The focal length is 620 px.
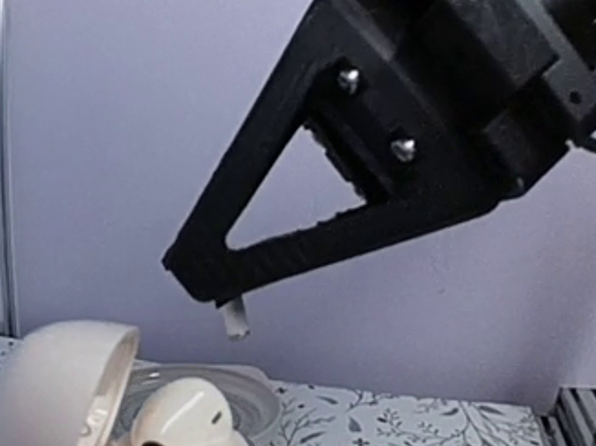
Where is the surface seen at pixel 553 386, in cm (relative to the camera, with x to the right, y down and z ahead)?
(30.5, 18.6, 68.1)

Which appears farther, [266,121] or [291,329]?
[291,329]

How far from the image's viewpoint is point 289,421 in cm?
58.7

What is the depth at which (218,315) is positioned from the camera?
74.1cm

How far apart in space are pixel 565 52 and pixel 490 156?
0.099 ft

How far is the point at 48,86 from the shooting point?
0.74m

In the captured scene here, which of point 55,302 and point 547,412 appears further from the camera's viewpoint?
point 55,302

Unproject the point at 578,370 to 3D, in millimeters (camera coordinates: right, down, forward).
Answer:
(334, 166, 673)

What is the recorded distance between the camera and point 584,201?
0.65 m

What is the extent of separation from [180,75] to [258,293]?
0.27m

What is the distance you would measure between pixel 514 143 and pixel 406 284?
570mm

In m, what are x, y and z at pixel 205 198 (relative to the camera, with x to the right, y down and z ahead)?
(-0.023, -0.006, 0.153)

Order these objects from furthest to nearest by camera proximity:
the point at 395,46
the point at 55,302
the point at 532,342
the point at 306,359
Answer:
the point at 55,302
the point at 306,359
the point at 532,342
the point at 395,46

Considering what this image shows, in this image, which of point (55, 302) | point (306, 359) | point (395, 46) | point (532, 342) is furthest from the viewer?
point (55, 302)

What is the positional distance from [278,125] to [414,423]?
50.9 centimetres

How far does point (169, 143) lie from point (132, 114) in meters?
0.06

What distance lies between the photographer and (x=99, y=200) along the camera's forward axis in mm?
748

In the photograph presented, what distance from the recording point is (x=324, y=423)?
0.58 meters

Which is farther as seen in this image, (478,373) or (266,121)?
(478,373)

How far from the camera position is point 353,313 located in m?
0.71

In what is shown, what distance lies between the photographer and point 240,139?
0.498ft

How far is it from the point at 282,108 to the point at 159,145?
0.60 m

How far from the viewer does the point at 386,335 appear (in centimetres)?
70.7
